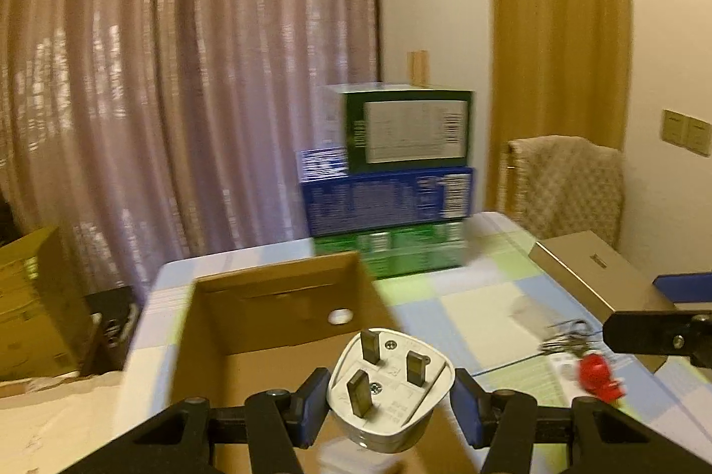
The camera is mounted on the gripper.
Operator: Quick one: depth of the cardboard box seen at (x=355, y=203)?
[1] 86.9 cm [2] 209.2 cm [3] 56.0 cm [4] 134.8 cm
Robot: 3
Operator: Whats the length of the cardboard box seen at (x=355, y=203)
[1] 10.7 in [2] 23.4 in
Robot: 1
